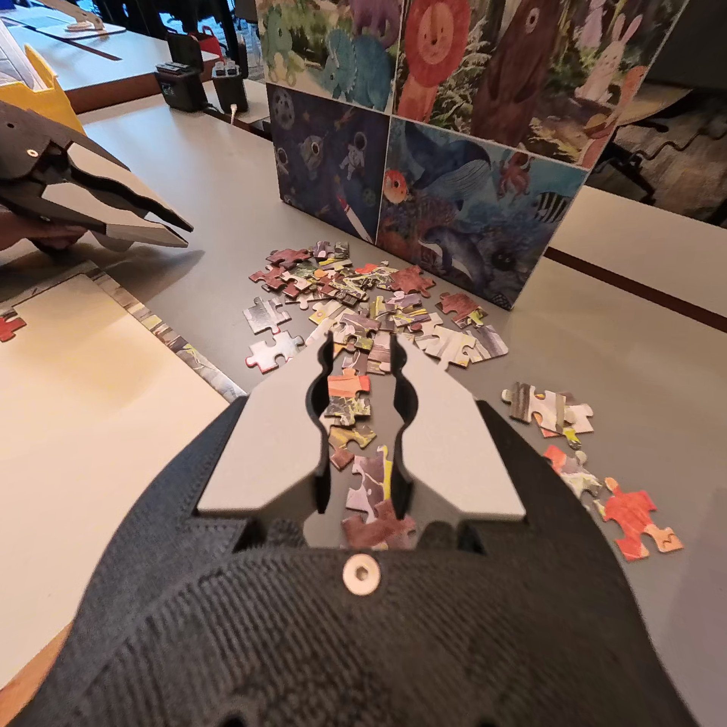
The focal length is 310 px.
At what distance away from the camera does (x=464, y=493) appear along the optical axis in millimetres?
67

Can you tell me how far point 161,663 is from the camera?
4.1 cm

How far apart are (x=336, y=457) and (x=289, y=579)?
14.9cm

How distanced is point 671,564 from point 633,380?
0.121 meters

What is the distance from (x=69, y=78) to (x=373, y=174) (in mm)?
770

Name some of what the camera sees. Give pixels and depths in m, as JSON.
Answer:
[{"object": "grey desk", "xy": [590, 354], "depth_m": 0.242}, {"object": "picture box", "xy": [452, 157], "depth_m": 0.231}, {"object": "puzzle board", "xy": [78, 393], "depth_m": 0.225}]

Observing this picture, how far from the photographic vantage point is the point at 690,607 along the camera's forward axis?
0.497ft

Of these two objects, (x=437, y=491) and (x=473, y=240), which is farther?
(x=473, y=240)

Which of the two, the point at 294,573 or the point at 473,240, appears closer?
the point at 294,573

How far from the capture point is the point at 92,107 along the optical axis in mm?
588

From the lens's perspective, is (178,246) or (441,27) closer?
(441,27)

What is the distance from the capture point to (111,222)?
10.28 inches

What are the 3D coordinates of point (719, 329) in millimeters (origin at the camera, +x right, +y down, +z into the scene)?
(296, -28, 254)

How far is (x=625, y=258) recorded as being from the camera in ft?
1.021

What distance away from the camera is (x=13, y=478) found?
0.625 feet

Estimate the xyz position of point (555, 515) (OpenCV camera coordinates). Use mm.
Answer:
(39, 31, 62)

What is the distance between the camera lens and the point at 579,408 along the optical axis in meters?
0.214

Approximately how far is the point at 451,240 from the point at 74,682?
0.973ft
